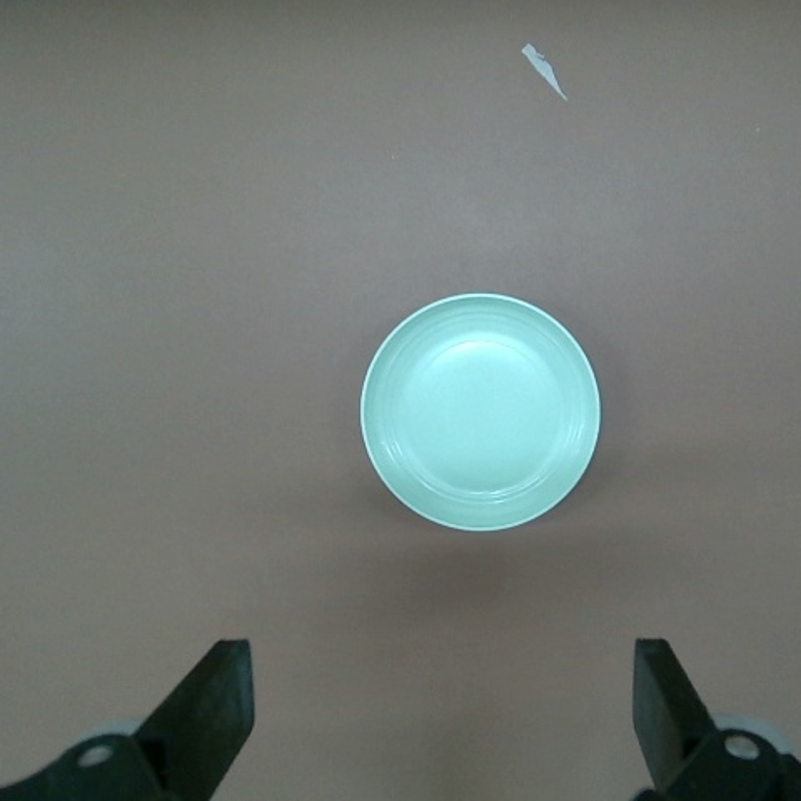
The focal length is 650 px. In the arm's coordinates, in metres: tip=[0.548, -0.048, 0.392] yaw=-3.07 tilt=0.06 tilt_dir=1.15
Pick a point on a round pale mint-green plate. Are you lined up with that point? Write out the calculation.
Round pale mint-green plate: pixel (478, 391)
Where the gripper would land: (487, 415)
Error right in the image: about -0.008 m
Error up in the image: about 0.021 m
Image right, in the arm's axes = (cos(yaw), sin(yaw)) = (cos(-3.07), sin(-3.07)) = (-0.997, -0.072)
Image up, in the arm's axes = (-sin(yaw), cos(yaw)) = (0.072, -0.997)
Move = error right * image right + error up * image up = -0.008 * (-0.997, -0.072) + 0.021 * (0.072, -0.997) = (0.009, -0.020) m
Goal = tip + move = (0.548, -0.048) + (0.009, -0.020) = (0.557, -0.068) m
Length of the move = sqrt(0.009^2 + (-0.020)^2) = 0.022 m
Lined up (within 0.02 m)? 0.022 >= 0.02, so no
